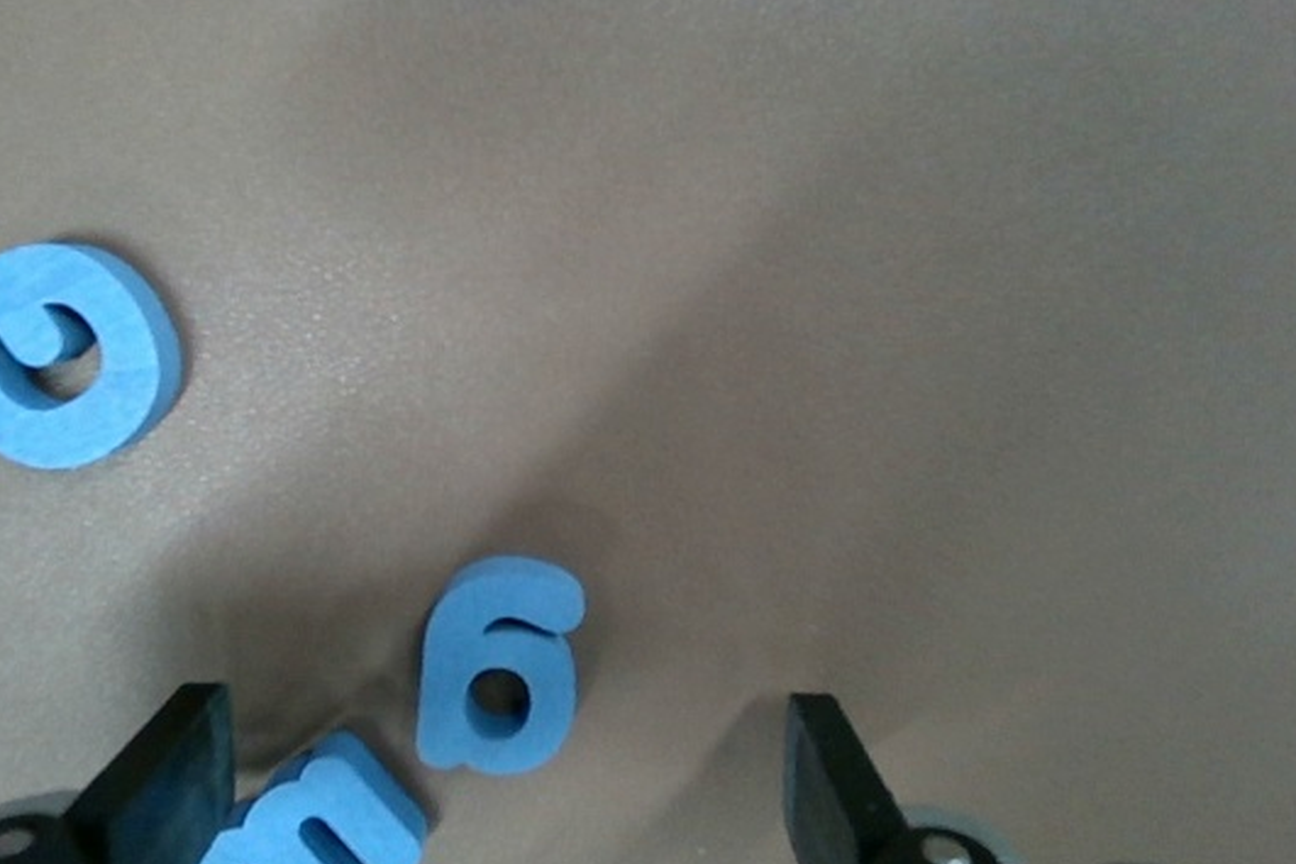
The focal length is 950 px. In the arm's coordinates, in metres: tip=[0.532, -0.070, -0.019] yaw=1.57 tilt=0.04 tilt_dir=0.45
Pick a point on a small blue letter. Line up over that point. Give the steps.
Small blue letter: at (330, 821)
Going straight down, the gripper lands at: (509, 739)
Error right in the picture ≈ -0.027 m
Error up in the picture ≈ -0.003 m
Picture right, in the arm's axes = (cos(yaw), sin(yaw)) = (cos(1.57), sin(1.57)) = (0.001, 1.000)
Picture up, in the arm's axes = (-sin(yaw), cos(yaw)) = (-1.000, 0.001)
Move = error right * picture right + error up * picture up = -0.027 * (0.001, 1.000) + (-0.003) * (-1.000, 0.001) = (0.003, -0.027) m
New position = tip + move = (0.532, -0.070) + (0.003, -0.027) = (0.535, -0.097) m
Distance to move = sqrt(0.003^2 + (-0.027)^2) = 0.027 m
Lined up to begin with (within 0.02 m)? 0.027 >= 0.02, so no
